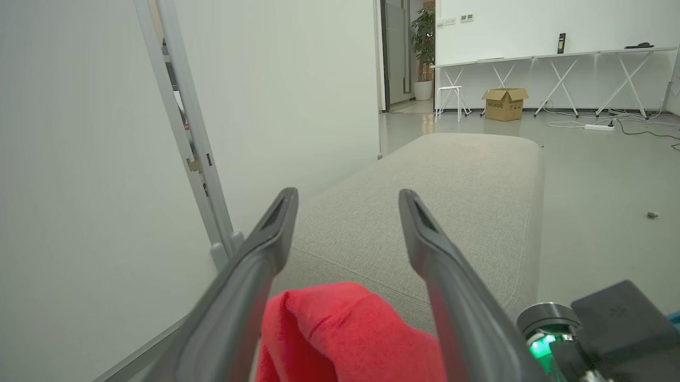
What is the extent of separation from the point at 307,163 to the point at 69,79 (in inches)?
27.52

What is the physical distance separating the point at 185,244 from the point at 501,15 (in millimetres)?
3726

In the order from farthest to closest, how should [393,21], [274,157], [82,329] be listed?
[393,21] > [274,157] > [82,329]

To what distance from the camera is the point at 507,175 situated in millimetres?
713

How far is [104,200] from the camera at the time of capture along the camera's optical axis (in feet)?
1.78

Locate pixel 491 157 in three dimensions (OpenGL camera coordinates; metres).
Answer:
(0.496, 0.082, -0.846)

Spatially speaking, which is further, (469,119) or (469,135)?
(469,119)

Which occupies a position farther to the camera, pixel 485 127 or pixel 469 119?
pixel 469 119

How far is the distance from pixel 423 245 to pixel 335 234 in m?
0.47

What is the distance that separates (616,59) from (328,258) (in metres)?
3.51

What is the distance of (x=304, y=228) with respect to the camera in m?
0.59

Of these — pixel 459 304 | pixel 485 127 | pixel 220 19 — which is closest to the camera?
pixel 459 304

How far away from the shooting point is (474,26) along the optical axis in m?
3.08

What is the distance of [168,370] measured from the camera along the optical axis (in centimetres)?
4.8

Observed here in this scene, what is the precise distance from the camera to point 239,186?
0.81m

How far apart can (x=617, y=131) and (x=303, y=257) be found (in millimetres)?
2904

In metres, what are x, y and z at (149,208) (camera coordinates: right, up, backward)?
(-0.463, -0.065, -0.617)

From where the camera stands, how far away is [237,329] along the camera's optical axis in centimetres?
5.9

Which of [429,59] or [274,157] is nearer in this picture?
[274,157]

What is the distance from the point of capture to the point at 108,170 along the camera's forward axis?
0.54 meters

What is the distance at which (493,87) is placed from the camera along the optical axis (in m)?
3.21

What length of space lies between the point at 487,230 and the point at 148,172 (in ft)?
2.48

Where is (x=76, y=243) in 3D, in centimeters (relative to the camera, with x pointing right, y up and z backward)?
(-54.9, -12.8, -51.1)
